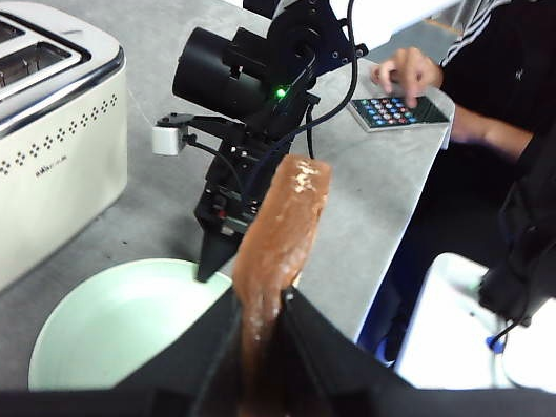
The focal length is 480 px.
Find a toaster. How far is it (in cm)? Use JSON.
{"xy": [23, 130], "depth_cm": 35.0}
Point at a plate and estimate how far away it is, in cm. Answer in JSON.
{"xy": [119, 319], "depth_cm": 42.7}
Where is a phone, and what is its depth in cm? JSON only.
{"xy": [375, 115], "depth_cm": 77.0}
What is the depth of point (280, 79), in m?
0.390
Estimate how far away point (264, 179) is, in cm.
42.5
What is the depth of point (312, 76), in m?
0.390
